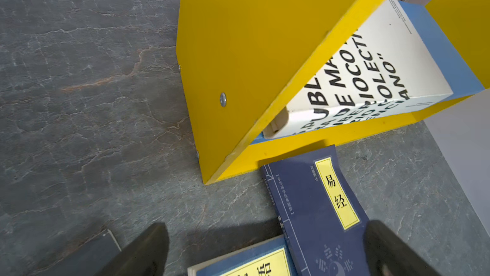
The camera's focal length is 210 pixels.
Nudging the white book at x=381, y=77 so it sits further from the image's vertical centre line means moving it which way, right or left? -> right
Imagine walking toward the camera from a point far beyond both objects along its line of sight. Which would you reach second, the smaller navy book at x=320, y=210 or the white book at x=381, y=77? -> the white book
